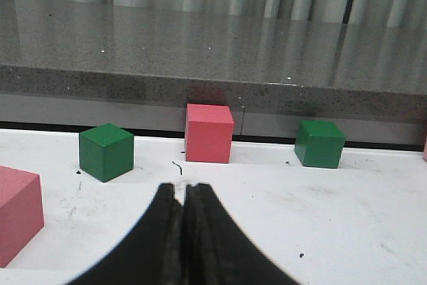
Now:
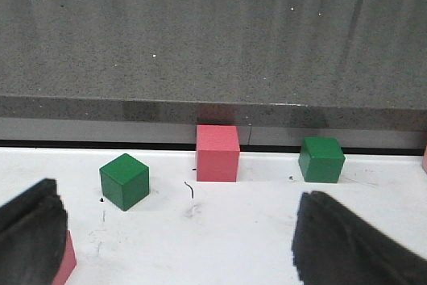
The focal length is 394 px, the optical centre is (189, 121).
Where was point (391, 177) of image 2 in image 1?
[393, 165]
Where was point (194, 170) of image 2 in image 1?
[183, 152]
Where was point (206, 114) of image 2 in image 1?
[197, 93]
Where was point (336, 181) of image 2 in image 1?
[336, 166]
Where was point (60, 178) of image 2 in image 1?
[33, 152]
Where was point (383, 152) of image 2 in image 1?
[381, 147]
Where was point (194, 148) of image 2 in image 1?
[183, 133]
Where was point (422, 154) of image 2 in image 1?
[423, 149]
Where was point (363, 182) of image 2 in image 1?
[365, 169]
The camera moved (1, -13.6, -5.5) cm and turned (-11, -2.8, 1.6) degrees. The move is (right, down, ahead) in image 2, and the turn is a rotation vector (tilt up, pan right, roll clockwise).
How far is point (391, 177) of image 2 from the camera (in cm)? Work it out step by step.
Same point in image 1: (393, 165)
Lens distortion: small
Without the rotation = (393, 165) rotated by (11, 2.8, -1.6) degrees = (418, 83)
Shift in y = 83 - 177 = -94 px
Pixels from centre = 83 - 121 = -38 px
Depth = (focal length * move down - pixels from centre * move ahead) / shift = (394 * (-13.6) - (-38) * (-5.5)) / (-94) = (-5358.4 - 209) / (-94) = -5567.4 / (-94) = 59.2 cm
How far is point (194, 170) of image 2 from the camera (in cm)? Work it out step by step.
Same point in image 1: (183, 152)
Lens distortion: small
Without the rotation = (183, 152) rotated by (11, 2.8, -1.6) degrees = (202, 76)
Shift in y = 76 - 170 = -94 px
Pixels from centre = 76 - 121 = -45 px
Depth = (focal length * move down - pixels from centre * move ahead) / shift = (394 * (-13.6) - (-45) * (-5.5)) / (-94) = (-5358.4 - 247.5) / (-94) = -5605.9 / (-94) = 59.6 cm
